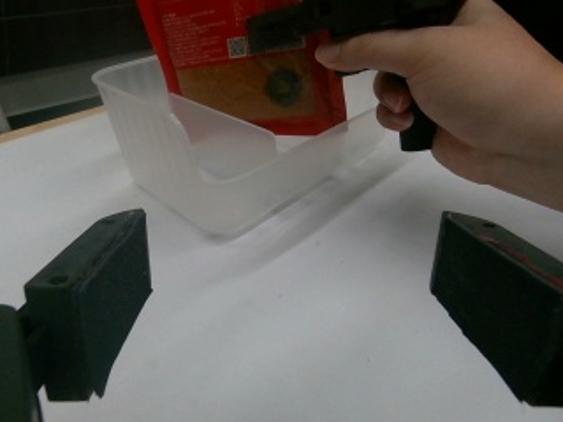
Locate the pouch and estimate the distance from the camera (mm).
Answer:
[268, 60], 279 mm

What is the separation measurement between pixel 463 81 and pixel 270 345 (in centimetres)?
16.5

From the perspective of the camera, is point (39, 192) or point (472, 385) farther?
point (39, 192)

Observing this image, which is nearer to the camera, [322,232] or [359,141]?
[322,232]

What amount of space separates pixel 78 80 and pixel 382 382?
1827 mm

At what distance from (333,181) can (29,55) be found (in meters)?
1.64

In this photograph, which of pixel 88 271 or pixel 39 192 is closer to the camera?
pixel 88 271

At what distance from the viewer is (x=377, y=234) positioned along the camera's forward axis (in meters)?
0.28

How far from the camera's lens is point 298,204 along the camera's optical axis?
0.997 ft

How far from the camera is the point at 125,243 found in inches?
3.20

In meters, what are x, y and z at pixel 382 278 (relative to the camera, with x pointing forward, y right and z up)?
(0.246, 0.063, -0.043)

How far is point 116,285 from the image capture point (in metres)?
0.08

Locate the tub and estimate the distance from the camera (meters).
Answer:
(180, 166), 0.235 meters

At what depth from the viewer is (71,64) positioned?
1.56 meters

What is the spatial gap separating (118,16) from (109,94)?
1685 millimetres

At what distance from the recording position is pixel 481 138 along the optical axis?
0.669 feet

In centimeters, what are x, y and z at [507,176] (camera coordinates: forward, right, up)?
(21.6, 12.2, 1.9)

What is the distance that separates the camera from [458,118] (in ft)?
0.66

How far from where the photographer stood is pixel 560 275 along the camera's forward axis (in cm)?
7.1
